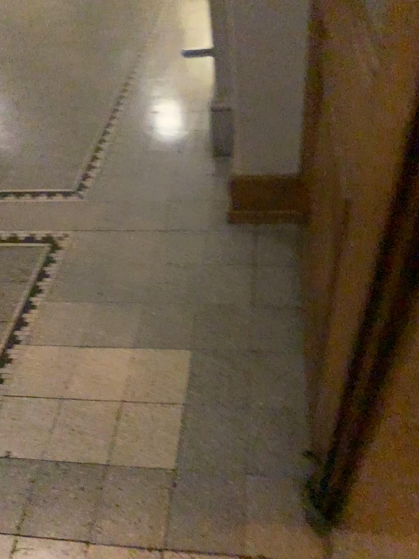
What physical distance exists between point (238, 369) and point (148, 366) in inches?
11.9

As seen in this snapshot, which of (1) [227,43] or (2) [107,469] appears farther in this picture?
(1) [227,43]

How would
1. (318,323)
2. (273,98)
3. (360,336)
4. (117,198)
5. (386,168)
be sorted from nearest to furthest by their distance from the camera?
(386,168) → (360,336) → (318,323) → (273,98) → (117,198)

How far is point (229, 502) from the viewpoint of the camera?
125 cm

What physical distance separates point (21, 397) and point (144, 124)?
5.60ft

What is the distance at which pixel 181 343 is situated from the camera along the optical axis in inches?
63.4

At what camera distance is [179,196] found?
216cm

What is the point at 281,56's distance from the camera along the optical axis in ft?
4.98

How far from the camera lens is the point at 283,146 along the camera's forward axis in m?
1.76

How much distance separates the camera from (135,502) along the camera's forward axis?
1269mm

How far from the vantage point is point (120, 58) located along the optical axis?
10.8 feet

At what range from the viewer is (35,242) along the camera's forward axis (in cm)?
204

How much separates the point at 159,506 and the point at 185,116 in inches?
82.5

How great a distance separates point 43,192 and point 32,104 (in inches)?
38.7

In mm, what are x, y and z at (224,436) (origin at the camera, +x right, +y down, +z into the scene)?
(48, 485, 1373)

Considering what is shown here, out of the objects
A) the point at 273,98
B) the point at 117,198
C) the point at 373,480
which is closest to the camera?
the point at 373,480

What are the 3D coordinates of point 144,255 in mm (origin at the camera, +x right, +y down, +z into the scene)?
(-268, -76, 1921)

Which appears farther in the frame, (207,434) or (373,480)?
(207,434)

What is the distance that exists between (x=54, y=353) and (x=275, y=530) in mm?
918

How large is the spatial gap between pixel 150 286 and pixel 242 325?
0.41 metres

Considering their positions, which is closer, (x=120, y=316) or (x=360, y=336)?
(x=360, y=336)

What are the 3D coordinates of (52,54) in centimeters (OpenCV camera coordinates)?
(-117, -164, 345)

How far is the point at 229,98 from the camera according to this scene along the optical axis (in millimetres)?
1952
